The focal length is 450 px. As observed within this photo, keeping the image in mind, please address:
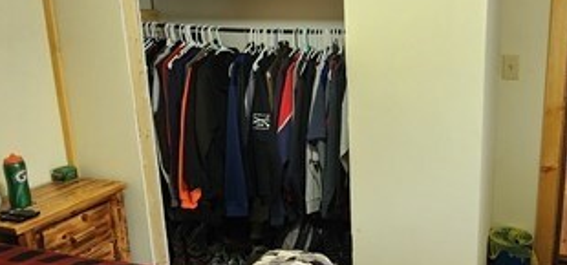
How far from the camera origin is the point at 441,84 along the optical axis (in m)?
1.71

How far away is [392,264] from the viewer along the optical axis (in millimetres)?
2026

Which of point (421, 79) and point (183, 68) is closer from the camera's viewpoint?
point (421, 79)

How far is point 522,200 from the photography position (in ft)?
7.65

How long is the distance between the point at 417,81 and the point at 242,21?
4.88 ft

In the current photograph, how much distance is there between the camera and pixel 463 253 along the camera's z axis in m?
1.85

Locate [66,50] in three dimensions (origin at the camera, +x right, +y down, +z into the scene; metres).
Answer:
(-1.02, -0.42, 2.60)

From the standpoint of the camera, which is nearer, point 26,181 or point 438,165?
point 438,165

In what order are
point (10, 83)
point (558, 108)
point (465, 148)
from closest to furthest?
1. point (465, 148)
2. point (558, 108)
3. point (10, 83)

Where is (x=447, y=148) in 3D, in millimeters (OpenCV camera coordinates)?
(676, 71, 1761)

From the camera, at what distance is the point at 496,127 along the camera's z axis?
7.43 feet

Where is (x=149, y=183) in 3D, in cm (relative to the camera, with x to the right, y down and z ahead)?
(-64, 26, 262)

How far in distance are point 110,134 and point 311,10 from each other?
125 cm

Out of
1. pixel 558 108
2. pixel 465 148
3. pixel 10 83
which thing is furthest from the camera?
pixel 10 83

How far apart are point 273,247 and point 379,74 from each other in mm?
1422

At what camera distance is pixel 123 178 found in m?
2.63

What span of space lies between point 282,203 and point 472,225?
39.8 inches

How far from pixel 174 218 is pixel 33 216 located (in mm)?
770

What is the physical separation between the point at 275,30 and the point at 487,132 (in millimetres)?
1371

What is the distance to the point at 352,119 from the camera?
6.42 ft

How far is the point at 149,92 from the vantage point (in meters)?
2.58

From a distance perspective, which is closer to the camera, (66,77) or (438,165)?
(438,165)

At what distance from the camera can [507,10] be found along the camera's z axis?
6.89 ft
